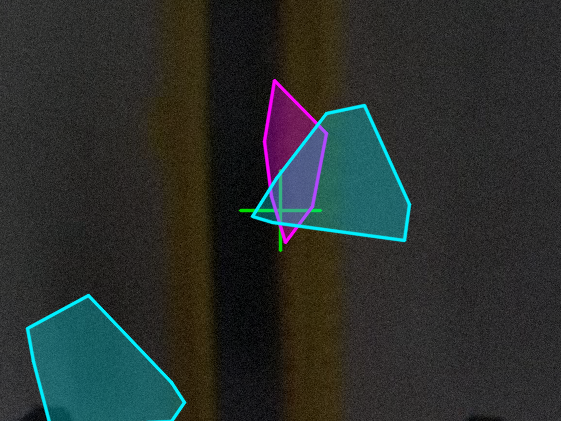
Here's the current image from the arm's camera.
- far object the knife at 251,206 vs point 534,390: point 534,390
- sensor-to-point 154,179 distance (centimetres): 13
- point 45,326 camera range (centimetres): 13
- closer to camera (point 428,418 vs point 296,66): point 296,66
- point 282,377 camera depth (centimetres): 13
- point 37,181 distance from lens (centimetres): 13
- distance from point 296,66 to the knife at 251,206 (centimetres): 2
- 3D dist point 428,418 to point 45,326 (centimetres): 6
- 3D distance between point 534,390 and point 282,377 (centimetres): 4
